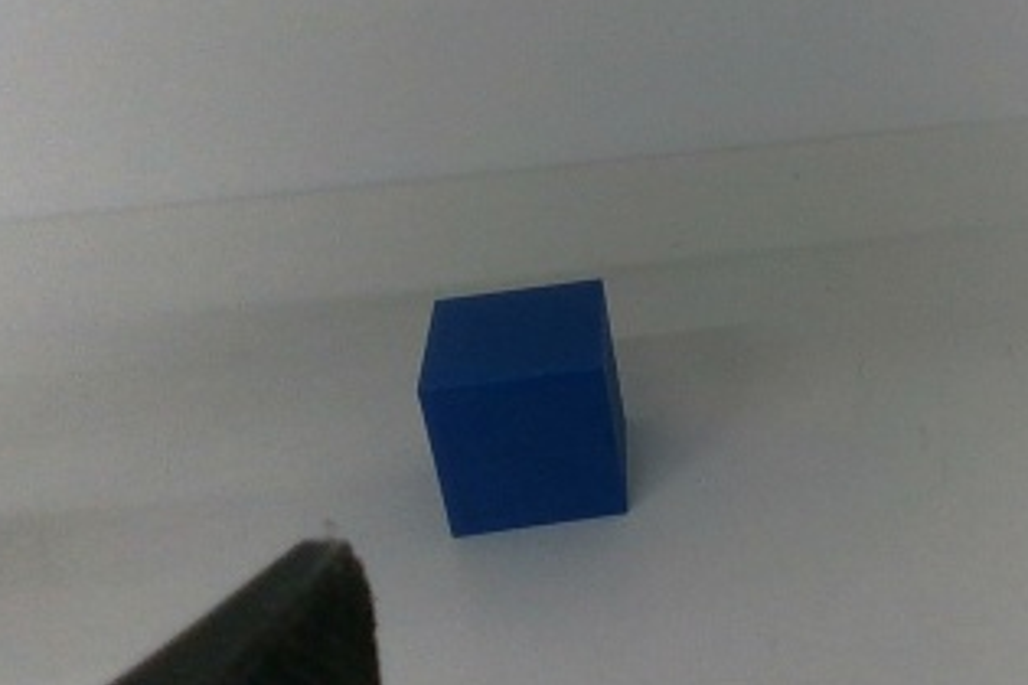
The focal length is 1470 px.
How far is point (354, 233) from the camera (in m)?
0.605
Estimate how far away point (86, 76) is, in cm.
61.0
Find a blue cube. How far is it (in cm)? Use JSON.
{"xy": [523, 409], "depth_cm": 39.6}
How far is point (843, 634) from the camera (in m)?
0.370
